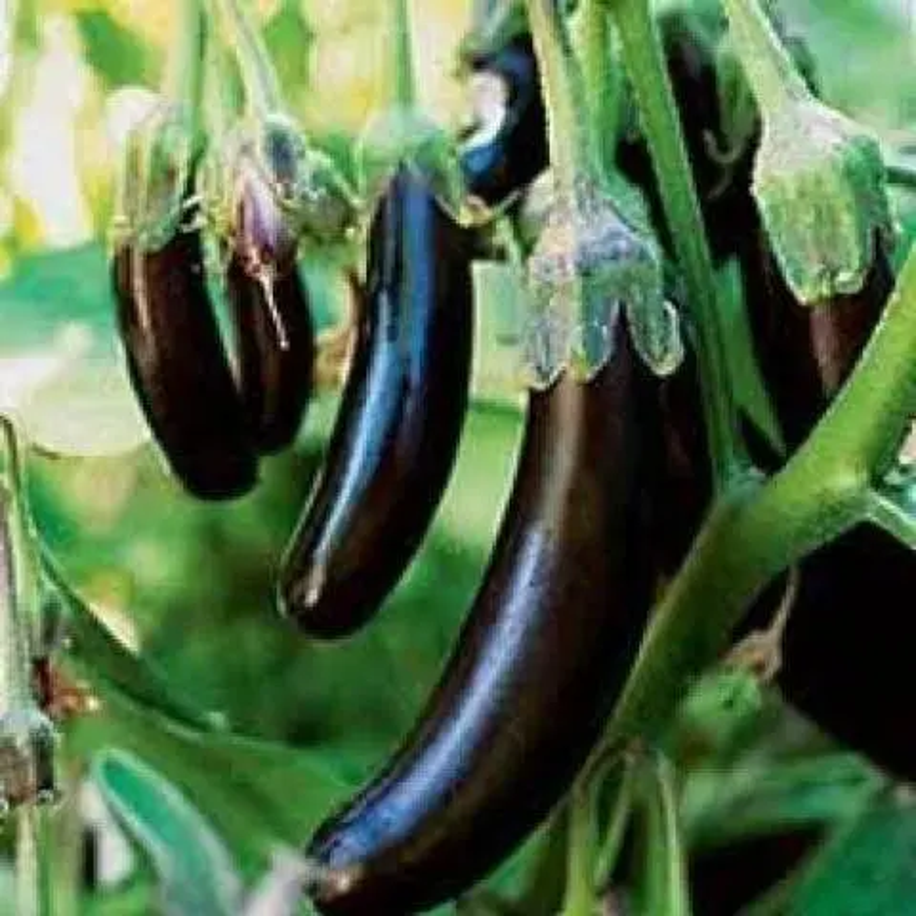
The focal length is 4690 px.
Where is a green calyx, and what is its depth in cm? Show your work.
Position in the image: (594, 291)
Edges: (584, 180), (600, 369)
Span in the image = √((600 − 584)² + (369 − 180)²) = 190 px
Physical span ≈ 5.2 cm
Depth = focal length × physical span ÷ span in the image = 4690 × 5.2 ÷ 190 = 128.4 cm
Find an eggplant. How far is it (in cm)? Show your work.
Position in the image: (390, 418)
Edges: (336, 636), (432, 189)
Span in the image = √((432 − 336)² + (636 − 189)²) = 457 px
Physical span ≈ 12.9 cm
Depth = focal length × physical span ÷ span in the image = 4690 × 12.9 ÷ 457 = 132.4 cm
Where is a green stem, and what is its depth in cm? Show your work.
Position in the image: (617, 825)
Edges: (600, 890), (632, 754)
Span in the image = √((632 − 600)² + (890 − 754)²) = 140 px
Physical span ≈ 4.2 cm
Depth = focal length × physical span ÷ span in the image = 4690 × 4.2 ÷ 140 = 140.7 cm
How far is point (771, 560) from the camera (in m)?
1.31
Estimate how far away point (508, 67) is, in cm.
149.1
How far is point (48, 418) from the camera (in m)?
1.56
